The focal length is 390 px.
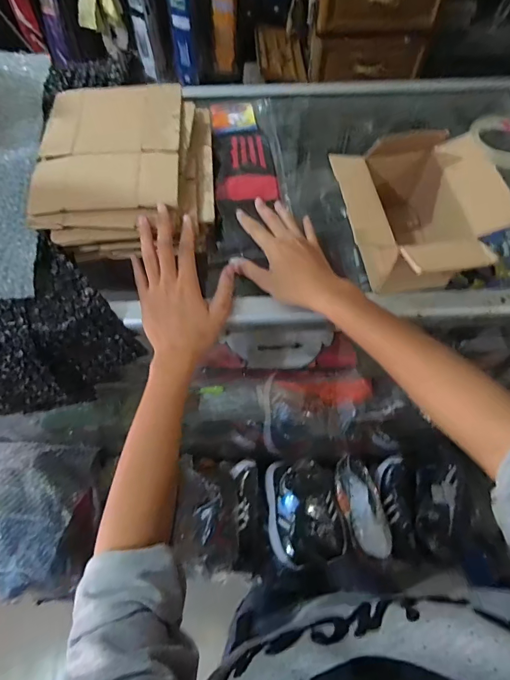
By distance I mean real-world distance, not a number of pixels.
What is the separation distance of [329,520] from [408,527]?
0.205 m

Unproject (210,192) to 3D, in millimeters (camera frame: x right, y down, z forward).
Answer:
(-53, -174, 459)

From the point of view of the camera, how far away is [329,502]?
41.47 inches

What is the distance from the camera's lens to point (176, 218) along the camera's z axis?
42.4 centimetres

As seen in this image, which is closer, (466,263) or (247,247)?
(466,263)

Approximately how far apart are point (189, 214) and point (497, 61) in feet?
6.051

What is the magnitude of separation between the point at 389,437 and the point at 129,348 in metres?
0.898

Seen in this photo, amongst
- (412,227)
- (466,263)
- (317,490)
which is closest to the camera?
(466,263)

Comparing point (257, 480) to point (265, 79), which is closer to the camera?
point (257, 480)

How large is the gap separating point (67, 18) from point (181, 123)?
1521 mm

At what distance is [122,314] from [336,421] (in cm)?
86.7

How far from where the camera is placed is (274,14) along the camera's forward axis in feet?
5.298

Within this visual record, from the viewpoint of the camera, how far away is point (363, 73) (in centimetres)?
144.9

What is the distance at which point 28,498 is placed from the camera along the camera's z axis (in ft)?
2.697

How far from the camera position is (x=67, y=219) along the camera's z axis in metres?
0.419

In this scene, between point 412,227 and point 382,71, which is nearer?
point 412,227

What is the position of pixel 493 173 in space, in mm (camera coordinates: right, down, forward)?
(237, -166, 387)

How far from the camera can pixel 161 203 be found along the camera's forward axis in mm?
415

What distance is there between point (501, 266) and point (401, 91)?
0.301m

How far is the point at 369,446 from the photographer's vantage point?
3.764ft

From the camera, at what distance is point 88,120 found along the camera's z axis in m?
0.461

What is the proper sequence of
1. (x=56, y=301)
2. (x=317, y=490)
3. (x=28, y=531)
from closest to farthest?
(x=56, y=301) → (x=28, y=531) → (x=317, y=490)

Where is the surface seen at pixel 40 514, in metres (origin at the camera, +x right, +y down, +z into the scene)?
(-0.456, 0.370, 0.824)
